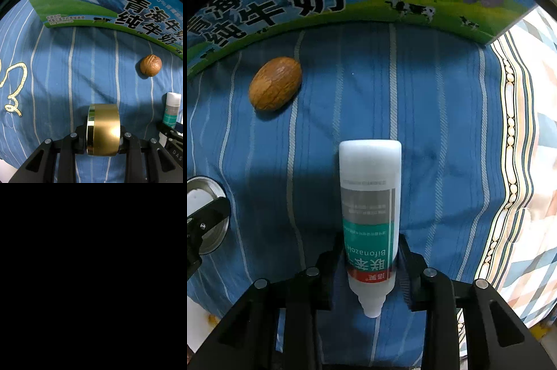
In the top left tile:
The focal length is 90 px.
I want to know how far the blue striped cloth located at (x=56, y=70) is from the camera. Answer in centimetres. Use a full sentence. Along the camera's viewing axis, the blue striped cloth located at (x=56, y=70) is 10.5 centimetres out.
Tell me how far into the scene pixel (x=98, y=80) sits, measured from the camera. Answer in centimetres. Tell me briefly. In camera coordinates, pixel (x=98, y=80) has a depth of 10.8 centimetres.
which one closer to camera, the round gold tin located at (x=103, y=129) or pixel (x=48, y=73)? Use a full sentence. Of the two, the round gold tin located at (x=103, y=129) and pixel (x=48, y=73), the one nearest the camera is the round gold tin located at (x=103, y=129).
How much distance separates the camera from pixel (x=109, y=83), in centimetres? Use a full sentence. The estimated depth of pixel (x=109, y=83) from the camera is 11.0 centimetres.
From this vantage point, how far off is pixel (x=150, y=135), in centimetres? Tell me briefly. Pixel (x=150, y=135) is at a depth of 12.2 centimetres.
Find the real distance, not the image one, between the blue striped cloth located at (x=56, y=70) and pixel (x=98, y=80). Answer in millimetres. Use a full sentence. The blue striped cloth located at (x=56, y=70) and pixel (x=98, y=80) sit about 56 millimetres from each other.
